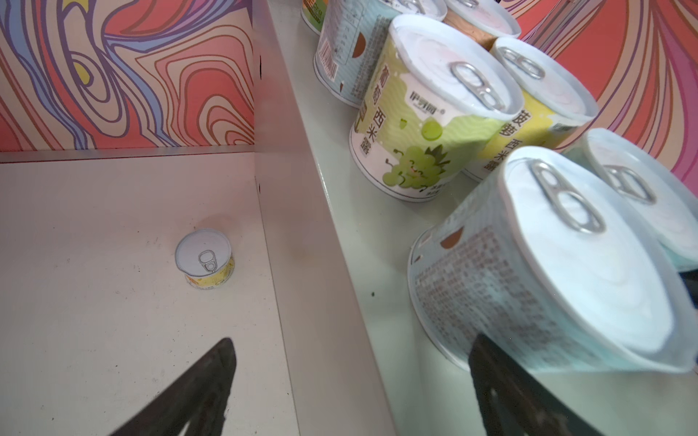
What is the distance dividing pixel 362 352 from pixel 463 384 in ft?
0.150

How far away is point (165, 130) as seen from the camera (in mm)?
495

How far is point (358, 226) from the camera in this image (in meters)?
0.130

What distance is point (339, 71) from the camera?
0.166 metres

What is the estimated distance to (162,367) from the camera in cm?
33.9

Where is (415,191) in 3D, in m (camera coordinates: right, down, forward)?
(0.038, -0.012, 0.144)

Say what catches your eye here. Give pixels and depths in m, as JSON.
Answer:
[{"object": "yellow can", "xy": [204, 260], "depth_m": 0.367}]

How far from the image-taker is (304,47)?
19.6 cm

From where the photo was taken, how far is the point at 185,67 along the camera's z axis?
423mm

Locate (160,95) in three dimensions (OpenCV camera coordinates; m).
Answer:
(-0.347, -0.200, 0.442)

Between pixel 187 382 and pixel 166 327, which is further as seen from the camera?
pixel 166 327

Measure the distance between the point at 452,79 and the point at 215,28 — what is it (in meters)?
0.450

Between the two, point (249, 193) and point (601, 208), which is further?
point (249, 193)

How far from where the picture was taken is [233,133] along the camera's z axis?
557mm

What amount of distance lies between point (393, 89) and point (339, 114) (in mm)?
64

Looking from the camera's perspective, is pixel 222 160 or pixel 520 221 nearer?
pixel 520 221

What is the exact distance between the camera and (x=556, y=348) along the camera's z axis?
0.072 meters

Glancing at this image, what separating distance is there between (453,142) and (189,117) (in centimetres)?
55.3
